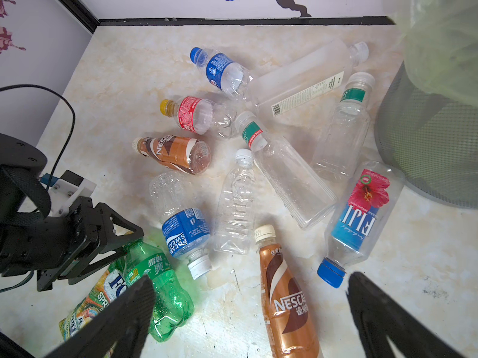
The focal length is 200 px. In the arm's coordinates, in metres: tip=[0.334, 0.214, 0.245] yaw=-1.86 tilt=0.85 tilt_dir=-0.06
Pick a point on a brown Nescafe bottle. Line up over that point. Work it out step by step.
Brown Nescafe bottle: at (291, 331)
Spot straight below the gripper: (282, 260)
Gap right in the image: about 0.008 m
Gap up in the image: about -0.069 m
Image right, in the arm's axes = (cos(yaw), sin(yaw)) = (cos(-1.86), sin(-1.86)) = (-0.285, -0.958)
Image up, in the arm's axes = (-sin(yaw), cos(yaw)) = (0.958, -0.285)
Move = gap right * image right + gap up * image up = 0.008 * (-0.285, -0.958) + (-0.069) * (0.958, -0.285) = (-0.068, 0.012) m
New position = tip + move = (0.334, 0.214) + (-0.068, 0.012) = (0.266, 0.226) m
Distance to move = sqrt((-0.068)^2 + 0.012^2) = 0.069 m
Lined up before moving (within 0.02 m)? 0.069 >= 0.02, so no
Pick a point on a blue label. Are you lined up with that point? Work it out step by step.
Blue label: at (185, 226)
Spot straight below the gripper: (282, 260)
Gap right in the image: about -0.135 m
Gap up in the image: about 0.043 m
Image right, in the arm's axes = (cos(yaw), sin(yaw)) = (cos(-1.86), sin(-1.86)) = (-0.285, -0.958)
Image up, in the arm's axes = (-sin(yaw), cos(yaw)) = (0.958, -0.285)
Move = gap right * image right + gap up * image up = -0.135 * (-0.285, -0.958) + 0.043 * (0.958, -0.285) = (0.080, 0.117) m
New position = tip + move = (0.334, 0.214) + (0.080, 0.117) = (0.414, 0.331) m
Distance to move = sqrt(0.080^2 + 0.117^2) = 0.142 m
Lined up (within 0.02 m)? 0.142 >= 0.02, so no
